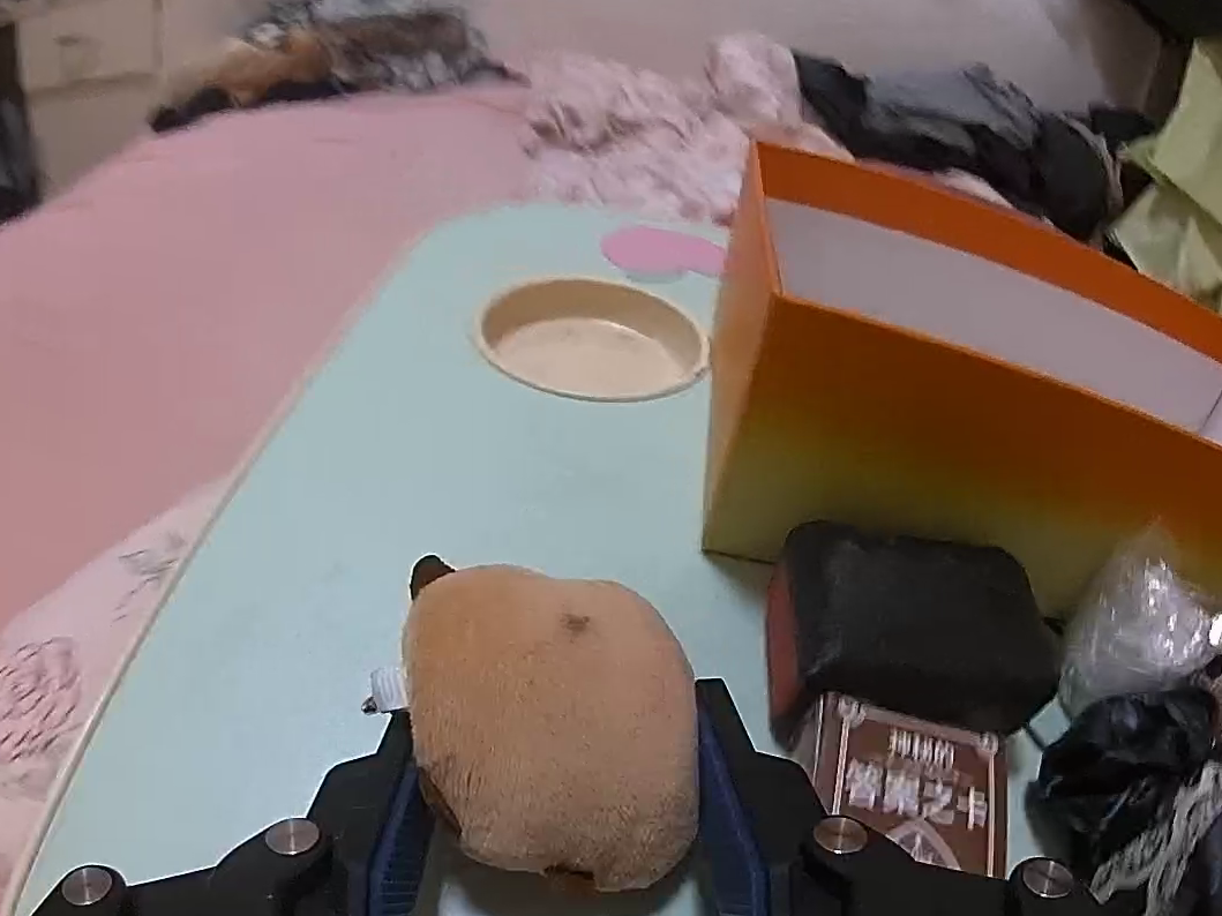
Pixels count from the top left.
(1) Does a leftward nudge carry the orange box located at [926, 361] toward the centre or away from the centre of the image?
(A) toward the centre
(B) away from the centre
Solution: A
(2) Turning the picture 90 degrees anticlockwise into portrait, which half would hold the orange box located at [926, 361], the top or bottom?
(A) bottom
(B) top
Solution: B
